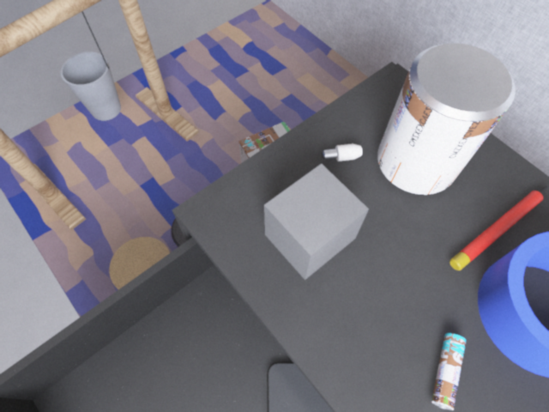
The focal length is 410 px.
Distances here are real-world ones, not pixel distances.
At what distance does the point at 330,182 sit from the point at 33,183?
1.867 ft

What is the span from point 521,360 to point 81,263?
635 millimetres

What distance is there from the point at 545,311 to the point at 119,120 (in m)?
0.770

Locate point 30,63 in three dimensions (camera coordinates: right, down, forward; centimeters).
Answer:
(-119.4, -69.5, 201.3)

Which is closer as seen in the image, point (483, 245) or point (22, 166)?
point (483, 245)

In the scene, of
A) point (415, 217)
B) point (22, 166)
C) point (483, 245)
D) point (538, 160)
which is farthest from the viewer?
point (538, 160)

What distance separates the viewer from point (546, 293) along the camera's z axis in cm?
33.1

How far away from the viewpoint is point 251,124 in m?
0.825

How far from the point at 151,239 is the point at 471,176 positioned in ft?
1.689

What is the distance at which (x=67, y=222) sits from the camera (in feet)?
2.323

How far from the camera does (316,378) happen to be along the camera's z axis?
30.1 cm

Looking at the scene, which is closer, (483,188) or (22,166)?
(483,188)

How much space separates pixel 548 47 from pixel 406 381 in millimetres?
515

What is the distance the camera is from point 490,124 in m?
0.287

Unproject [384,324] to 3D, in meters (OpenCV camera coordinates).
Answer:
(0.085, 0.091, 0.319)

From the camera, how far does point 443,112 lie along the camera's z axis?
11.00 inches

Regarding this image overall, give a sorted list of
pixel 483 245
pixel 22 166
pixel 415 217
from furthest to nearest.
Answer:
pixel 22 166 → pixel 415 217 → pixel 483 245

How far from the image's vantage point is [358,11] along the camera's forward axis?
79.8 cm

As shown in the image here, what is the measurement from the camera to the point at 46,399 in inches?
15.20

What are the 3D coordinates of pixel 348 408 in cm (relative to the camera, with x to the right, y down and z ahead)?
(5.3, 14.3, 29.2)

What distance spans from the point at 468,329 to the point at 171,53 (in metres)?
0.829

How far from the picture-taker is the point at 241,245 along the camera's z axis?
34.8cm

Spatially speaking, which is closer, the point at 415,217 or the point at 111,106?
the point at 415,217
